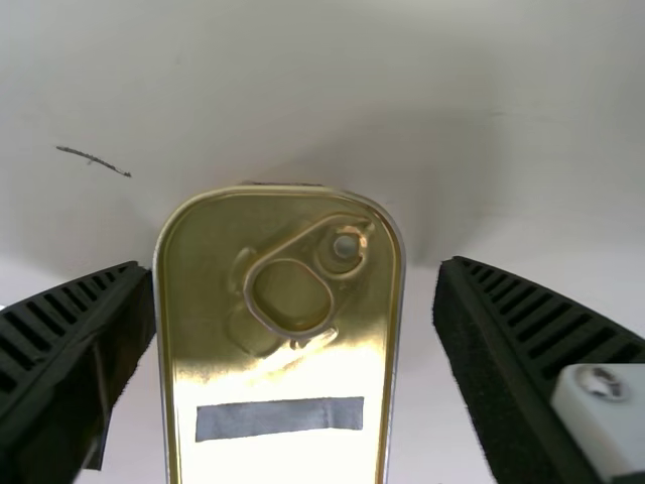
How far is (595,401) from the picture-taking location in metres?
0.061

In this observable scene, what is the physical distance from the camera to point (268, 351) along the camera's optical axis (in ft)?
0.353

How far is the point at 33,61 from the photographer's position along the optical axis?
0.110 m

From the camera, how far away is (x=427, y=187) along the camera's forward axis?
0.424 ft

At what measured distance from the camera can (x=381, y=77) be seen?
120 mm

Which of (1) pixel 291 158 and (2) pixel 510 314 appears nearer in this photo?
(2) pixel 510 314

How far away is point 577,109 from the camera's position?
0.128m

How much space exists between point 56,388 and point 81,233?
0.218 ft

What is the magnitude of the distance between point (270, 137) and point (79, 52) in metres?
0.058

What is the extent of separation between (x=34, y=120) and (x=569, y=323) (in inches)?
5.86

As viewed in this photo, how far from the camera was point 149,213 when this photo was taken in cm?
12.2

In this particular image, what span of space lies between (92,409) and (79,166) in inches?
2.85

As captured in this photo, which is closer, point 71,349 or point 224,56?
point 71,349

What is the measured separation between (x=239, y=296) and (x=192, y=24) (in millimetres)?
78

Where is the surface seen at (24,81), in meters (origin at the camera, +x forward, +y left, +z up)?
(0.111, 0.085, 0.044)

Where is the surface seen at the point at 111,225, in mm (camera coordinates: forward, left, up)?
(122, 66, 3)

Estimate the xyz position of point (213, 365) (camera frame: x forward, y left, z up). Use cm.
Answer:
(10.7, 3.0, -3.5)

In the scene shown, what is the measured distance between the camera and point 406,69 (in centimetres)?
12.0

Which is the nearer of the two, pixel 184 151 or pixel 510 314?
pixel 510 314

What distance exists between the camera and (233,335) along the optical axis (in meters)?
0.106

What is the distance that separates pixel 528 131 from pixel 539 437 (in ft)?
0.325
